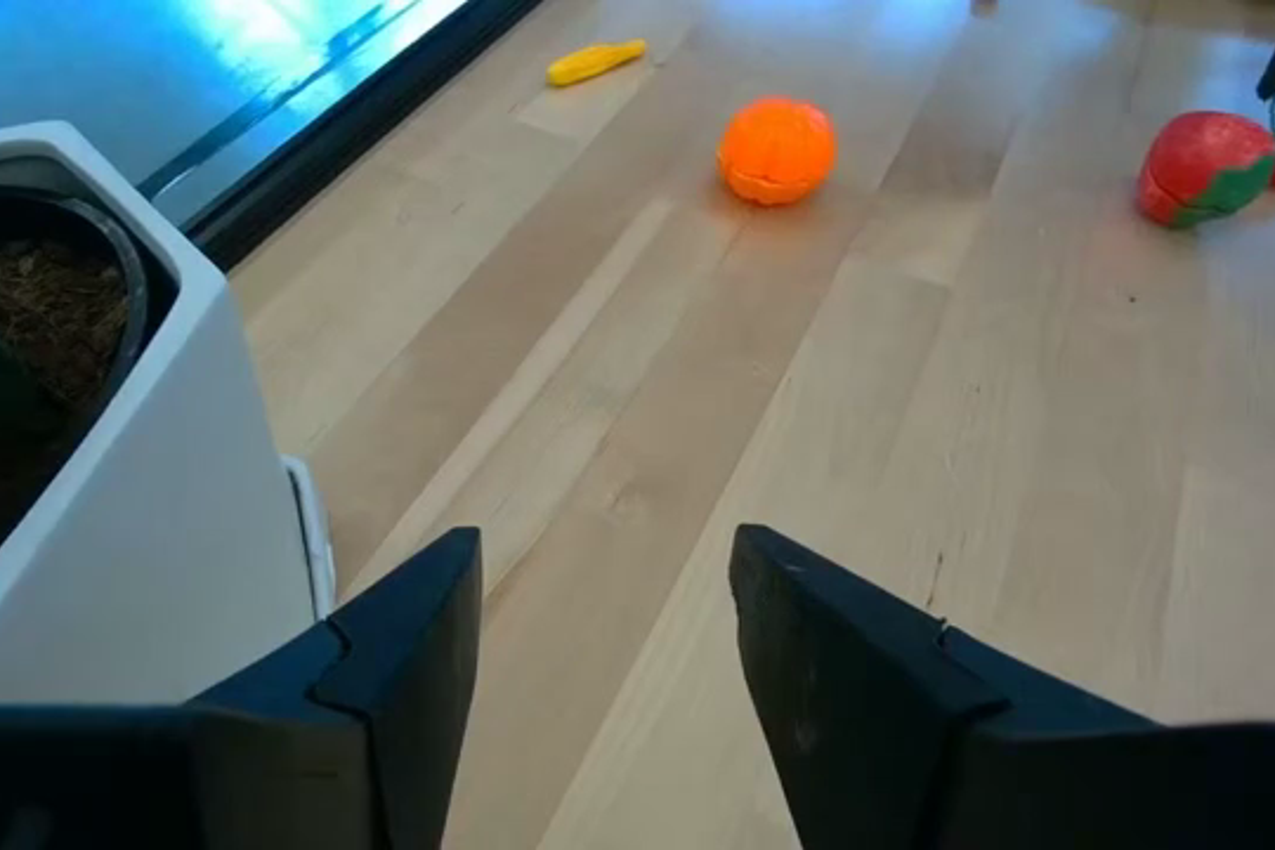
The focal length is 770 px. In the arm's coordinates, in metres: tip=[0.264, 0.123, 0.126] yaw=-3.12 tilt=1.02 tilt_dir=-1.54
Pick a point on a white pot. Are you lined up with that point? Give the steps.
White pot: at (145, 586)
Where the gripper would land if it went straight down: (576, 797)
Offset right in the image ≈ -0.083 m
Offset up in the image ≈ 0.012 m
Image right, in the arm's axes = (cos(yaw), sin(yaw)) = (cos(-3.12), sin(-3.12)) = (-1.000, -0.022)
Image up, in the arm's axes = (-sin(yaw), cos(yaw)) = (0.022, -1.000)
Move = offset right × image right + offset up × image up = -0.083 × (-1.000, -0.022) + 0.012 × (0.022, -1.000) = (0.083, -0.010) m
Target = tip + move = (0.264, 0.123) + (0.083, -0.010) = (0.347, 0.113) m
Distance to move = √(0.083² + (-0.010)²) = 0.084 m
Lined up (within 0.02 m)? 0.084 ≥ 0.02, so no
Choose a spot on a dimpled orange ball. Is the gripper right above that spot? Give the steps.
Dimpled orange ball: at (780, 138)
Where the gripper would land if it went straight down: (576, 797)
Offset right in the image ≈ 0.101 m
Offset up in the image ≈ 0.267 m
Image right, in the arm's axes = (cos(yaw), sin(yaw)) = (cos(-3.12), sin(-3.12)) = (-1.000, -0.022)
Image up, in the arm's axes = (-sin(yaw), cos(yaw)) = (0.022, -1.000)
Move = offset right × image right + offset up × image up = 0.101 × (-1.000, -0.022) + 0.267 × (0.022, -1.000) = (-0.095, -0.269) m
Target = tip + move = (0.264, 0.123) + (-0.095, -0.269) = (0.169, -0.146) m
Distance to move = √((-0.095)² + (-0.269)²) = 0.285 m
Lined up (within 0.02 m)? 0.285 ≥ 0.02, so no
